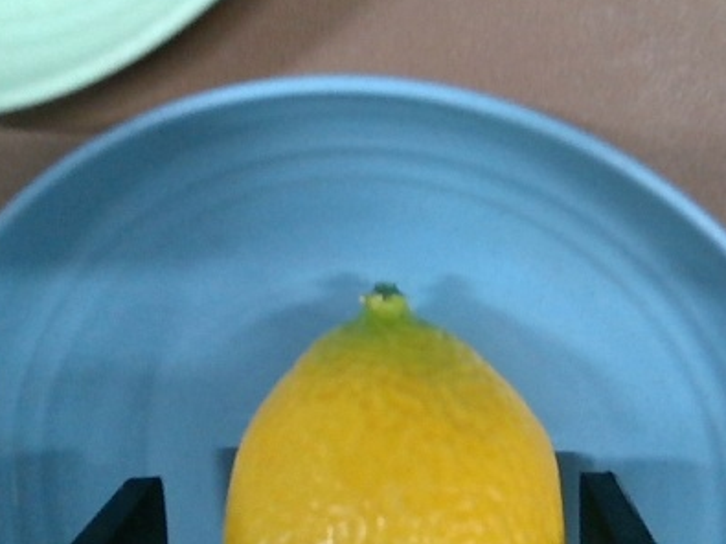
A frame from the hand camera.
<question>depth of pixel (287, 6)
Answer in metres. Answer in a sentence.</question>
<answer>Measured from the camera, pixel (287, 6) is 0.148 meters away.</answer>
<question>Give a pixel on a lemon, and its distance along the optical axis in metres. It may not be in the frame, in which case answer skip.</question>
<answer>(394, 480), 0.108 meters</answer>
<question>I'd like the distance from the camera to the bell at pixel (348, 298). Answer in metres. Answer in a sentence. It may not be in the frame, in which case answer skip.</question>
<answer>skip</answer>
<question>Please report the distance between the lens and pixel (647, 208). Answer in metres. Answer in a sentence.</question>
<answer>The camera depth at pixel (647, 208) is 0.127 meters.</answer>
